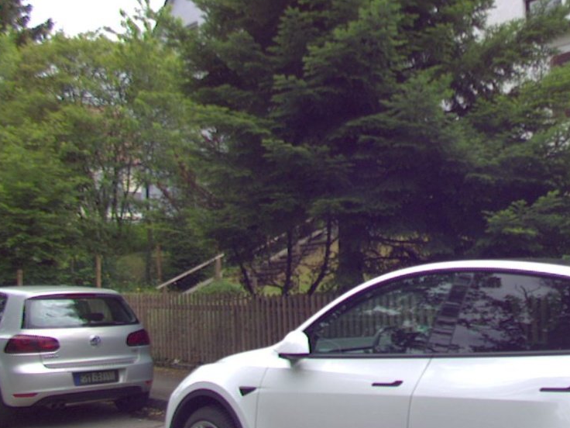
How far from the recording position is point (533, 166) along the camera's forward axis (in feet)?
29.0

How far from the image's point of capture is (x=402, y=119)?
8.35m

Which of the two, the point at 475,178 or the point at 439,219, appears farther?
the point at 439,219

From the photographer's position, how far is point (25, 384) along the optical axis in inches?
325

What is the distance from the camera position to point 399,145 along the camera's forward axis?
8.44 m

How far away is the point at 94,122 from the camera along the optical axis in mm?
19422

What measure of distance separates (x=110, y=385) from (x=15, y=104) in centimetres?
1656

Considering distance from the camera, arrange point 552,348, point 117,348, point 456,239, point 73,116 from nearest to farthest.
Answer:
point 552,348
point 117,348
point 456,239
point 73,116

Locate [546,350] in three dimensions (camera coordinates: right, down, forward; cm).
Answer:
(119, 60, 337)

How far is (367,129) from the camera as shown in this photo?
8739 millimetres

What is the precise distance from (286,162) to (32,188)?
10586 millimetres

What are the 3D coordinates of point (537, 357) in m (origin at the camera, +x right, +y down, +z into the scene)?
(1.14, 0.63, 3.35)

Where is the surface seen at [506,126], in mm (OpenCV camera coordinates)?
(2758, -1061, 9395)

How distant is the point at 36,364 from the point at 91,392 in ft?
2.06

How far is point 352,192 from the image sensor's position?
8.96 metres

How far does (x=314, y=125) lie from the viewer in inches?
370

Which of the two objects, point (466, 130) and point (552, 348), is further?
point (466, 130)

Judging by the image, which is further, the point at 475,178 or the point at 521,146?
the point at 521,146

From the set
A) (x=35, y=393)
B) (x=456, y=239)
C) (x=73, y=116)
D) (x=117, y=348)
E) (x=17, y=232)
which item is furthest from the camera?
(x=73, y=116)

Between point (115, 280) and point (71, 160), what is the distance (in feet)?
11.7

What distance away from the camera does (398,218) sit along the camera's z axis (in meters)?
8.94

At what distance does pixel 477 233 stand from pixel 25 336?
5639mm

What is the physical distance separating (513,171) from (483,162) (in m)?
0.56
